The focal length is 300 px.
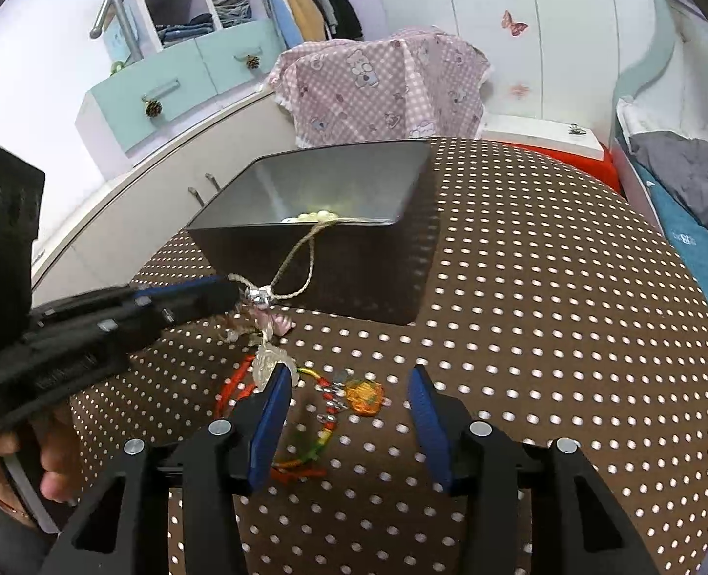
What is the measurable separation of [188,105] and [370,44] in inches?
22.18

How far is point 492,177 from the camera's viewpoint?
0.241m

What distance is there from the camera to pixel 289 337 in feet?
0.582

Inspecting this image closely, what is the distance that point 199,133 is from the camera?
0.683 m

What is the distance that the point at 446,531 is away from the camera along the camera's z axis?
88 millimetres

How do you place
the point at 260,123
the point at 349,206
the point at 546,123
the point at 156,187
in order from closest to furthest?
the point at 349,206, the point at 156,187, the point at 260,123, the point at 546,123

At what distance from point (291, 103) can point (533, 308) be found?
101.2 cm

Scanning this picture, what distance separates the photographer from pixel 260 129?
33.15 inches

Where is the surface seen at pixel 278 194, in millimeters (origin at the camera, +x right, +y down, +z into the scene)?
(-64, -80, 243)

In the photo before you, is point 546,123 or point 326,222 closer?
point 326,222

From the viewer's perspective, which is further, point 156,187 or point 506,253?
point 156,187

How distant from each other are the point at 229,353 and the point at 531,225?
8.95 inches

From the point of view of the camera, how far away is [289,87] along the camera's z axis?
84.0 centimetres

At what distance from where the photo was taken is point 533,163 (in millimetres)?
239

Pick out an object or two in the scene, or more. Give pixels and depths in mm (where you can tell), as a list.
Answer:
- grey metal box (251, 193): 223 mm
- brown white-dotted tablecloth (544, 344): 133 mm
- orange charm (363, 395): 133 mm
- pink checked cloth (388, 85): 728 mm
- beige cord necklace (300, 256)

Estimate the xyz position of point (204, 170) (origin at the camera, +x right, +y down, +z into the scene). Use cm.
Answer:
(-41.2, -33.0, 72.6)

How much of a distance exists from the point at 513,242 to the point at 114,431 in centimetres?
31.9

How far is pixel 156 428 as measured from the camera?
15.0 centimetres
